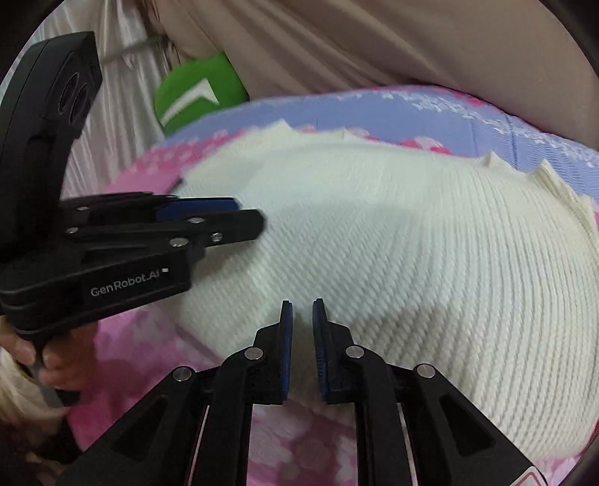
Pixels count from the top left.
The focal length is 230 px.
Estimate the distance that separates point (147, 359) and point (169, 113). In inches, please. 29.8 inches
Estimate the distance that separates point (148, 90) and point (161, 328). In inches, please. 32.1 inches
Estimate the distance that separates point (132, 166) and point (353, 385). In inches, please. 30.6 inches
the depth at point (199, 95) in inches? 21.5 inches
How far back from the lens is point (161, 328) in inches? 7.2 inches
Where along the depth axis is point (147, 359), counting from the camera in inches? 6.6 inches
Estimate depth: point (353, 385). In inches, please. 2.6 inches
